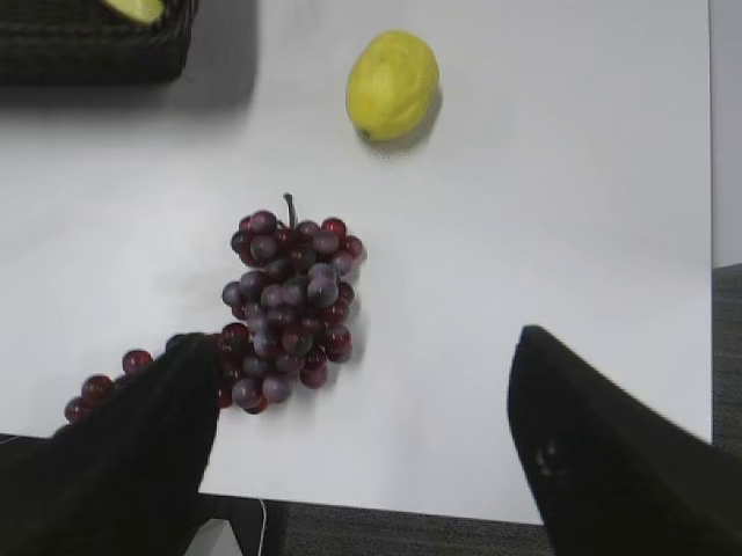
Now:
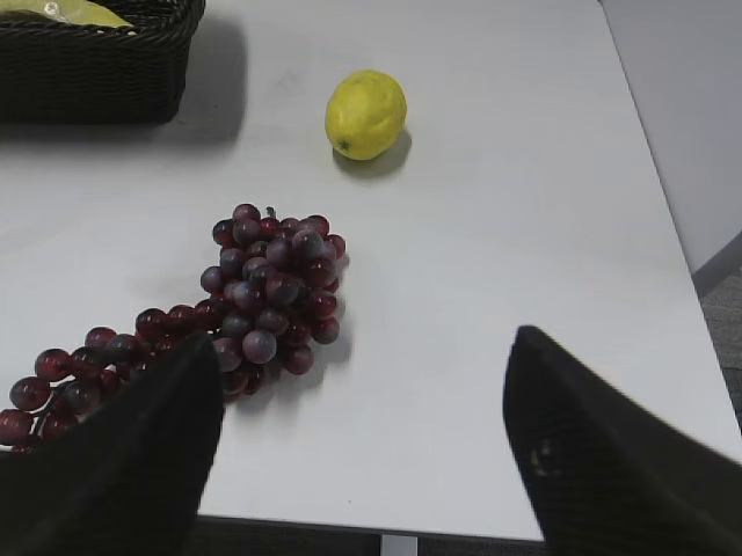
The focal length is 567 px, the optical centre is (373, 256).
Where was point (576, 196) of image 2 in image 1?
[613, 176]
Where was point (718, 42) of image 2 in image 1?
out of view
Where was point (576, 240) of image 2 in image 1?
[602, 232]
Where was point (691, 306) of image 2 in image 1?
[702, 310]
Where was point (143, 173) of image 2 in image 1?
[156, 148]
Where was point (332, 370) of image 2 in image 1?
[346, 372]
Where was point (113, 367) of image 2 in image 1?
hidden
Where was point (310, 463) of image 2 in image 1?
[325, 457]
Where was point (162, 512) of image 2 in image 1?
on the gripper
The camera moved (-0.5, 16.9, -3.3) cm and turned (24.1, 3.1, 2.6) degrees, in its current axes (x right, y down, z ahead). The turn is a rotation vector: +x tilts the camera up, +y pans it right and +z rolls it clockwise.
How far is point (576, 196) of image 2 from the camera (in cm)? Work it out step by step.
Match in image 1: (613, 176)
Lens distortion: small
With the camera's turn undone = (613, 176) rotated by (-24.1, -3.1, -2.6) degrees = (585, 408)
Disparity in y = 408 - 196 = 212 px
Pixels from centre = 408 - 256 = 152 px
Depth = (focal length · move down - pixels from centre · move ahead) / disparity = (567 · 16.9 - 152 · (-3.3)) / 212 = (9582.3 - (-501.6)) / 212 = 10083.9 / 212 = 47.6 cm
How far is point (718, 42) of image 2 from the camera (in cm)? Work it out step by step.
Match in image 1: out of view, so can't triangulate
Estimated depth ≈ 44.4 cm
